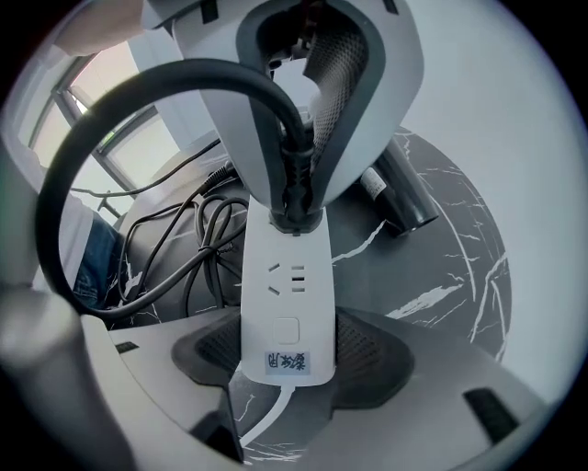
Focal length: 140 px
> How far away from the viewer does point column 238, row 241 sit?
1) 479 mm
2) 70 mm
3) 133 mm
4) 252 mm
3)
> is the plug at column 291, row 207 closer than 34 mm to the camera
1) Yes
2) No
2)
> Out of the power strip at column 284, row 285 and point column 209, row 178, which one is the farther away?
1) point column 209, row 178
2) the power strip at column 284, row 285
1)
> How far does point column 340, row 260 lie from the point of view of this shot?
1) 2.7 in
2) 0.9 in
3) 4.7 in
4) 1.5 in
3)
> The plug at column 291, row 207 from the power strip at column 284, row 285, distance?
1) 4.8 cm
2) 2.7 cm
1)
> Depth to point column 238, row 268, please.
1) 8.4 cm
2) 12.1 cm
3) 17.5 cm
2)
